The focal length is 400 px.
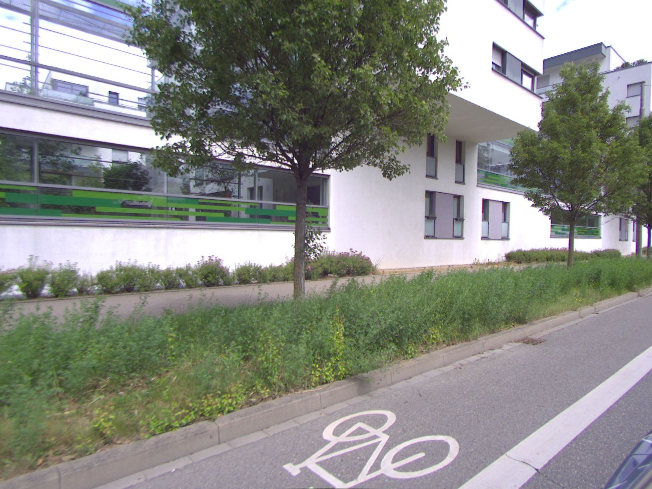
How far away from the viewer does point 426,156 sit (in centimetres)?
1935

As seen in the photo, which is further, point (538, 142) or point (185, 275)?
point (538, 142)

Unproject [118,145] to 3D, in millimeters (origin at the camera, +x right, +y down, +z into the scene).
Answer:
(-5518, -2531, 10786)

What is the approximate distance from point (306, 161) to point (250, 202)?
8.11 meters

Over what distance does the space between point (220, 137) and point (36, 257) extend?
286 inches

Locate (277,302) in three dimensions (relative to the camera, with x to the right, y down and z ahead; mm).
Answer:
(-944, 1078, 7910)

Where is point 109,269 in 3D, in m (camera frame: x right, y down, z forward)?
(-5.46, 0.61, 10.29)

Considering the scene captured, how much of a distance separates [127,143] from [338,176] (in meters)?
7.57

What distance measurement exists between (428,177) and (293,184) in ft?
21.4

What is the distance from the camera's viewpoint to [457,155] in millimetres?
22477

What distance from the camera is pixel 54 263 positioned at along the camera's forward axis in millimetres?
9869

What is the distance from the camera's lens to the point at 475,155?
22.3 m

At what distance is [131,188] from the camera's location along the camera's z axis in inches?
519

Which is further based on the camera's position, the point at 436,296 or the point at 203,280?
the point at 203,280

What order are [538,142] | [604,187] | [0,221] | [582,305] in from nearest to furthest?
[582,305]
[0,221]
[604,187]
[538,142]

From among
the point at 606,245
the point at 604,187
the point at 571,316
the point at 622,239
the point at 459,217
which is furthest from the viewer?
the point at 622,239

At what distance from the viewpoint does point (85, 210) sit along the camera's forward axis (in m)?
10.3

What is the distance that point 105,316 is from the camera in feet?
24.2

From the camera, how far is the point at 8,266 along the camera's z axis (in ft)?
30.5

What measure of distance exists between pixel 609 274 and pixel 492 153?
1678cm

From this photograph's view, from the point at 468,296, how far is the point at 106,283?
7776 millimetres

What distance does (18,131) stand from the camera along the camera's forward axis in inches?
370

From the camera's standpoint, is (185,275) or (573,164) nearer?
(185,275)
